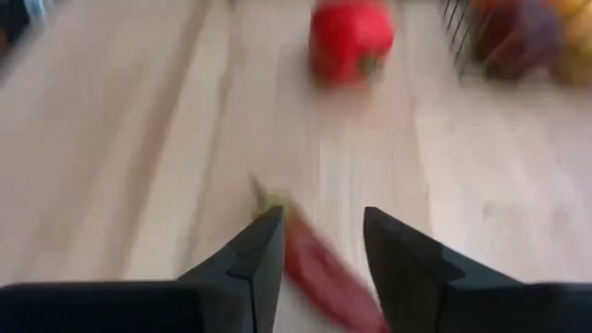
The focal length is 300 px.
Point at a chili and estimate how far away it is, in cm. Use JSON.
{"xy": [314, 268], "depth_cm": 19.2}
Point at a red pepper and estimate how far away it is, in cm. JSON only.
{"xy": [351, 37], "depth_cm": 26.2}
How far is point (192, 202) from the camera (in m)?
0.246
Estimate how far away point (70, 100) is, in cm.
29.2
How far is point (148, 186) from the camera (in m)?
0.251
